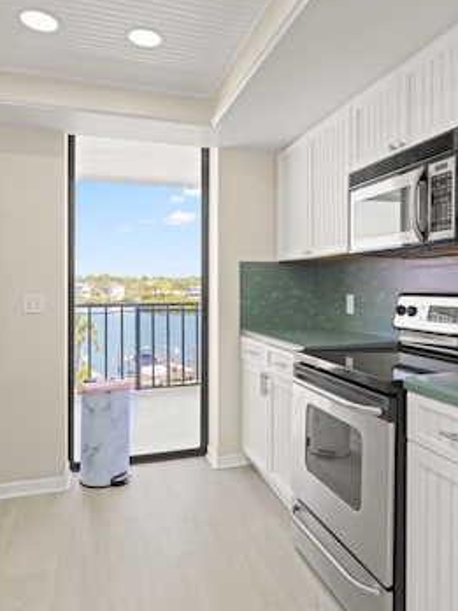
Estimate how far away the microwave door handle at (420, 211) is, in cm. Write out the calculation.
Opposite edges: (420, 173), (421, 242)
Actual size ≈ 27.1 cm
Size in the image = √((421 − 420)² + (242 − 173)²) = 69 px
Focal length ≈ 510 px
Distance from the camera = focal length × actual size ÷ size in the image = 510 × 27.1 ÷ 69 = 200.3 cm
